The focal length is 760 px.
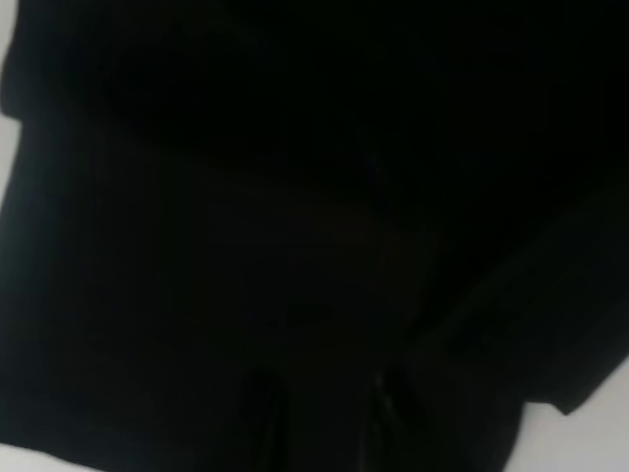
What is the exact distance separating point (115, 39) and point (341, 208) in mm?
80

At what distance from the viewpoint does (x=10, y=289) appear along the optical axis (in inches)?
9.01

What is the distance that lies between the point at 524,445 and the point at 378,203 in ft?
0.322

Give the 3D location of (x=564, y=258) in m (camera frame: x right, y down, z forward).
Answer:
(0.076, 0.007, 0.234)

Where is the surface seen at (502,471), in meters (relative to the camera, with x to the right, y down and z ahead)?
(0.062, 0.078, 0.258)

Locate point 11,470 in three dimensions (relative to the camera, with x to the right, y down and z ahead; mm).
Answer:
(-99, 76, 249)

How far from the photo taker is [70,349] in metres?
0.235

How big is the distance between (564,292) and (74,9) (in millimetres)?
166

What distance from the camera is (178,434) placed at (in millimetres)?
246

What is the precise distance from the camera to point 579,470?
0.849 feet

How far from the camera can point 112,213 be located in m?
0.222

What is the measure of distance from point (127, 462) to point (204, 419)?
0.030 m

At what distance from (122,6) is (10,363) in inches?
4.53

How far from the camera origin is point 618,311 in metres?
0.241

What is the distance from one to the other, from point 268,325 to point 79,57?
3.81 inches

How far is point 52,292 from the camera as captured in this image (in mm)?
229

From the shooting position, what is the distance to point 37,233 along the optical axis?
0.734 feet

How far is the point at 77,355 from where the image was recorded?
236mm
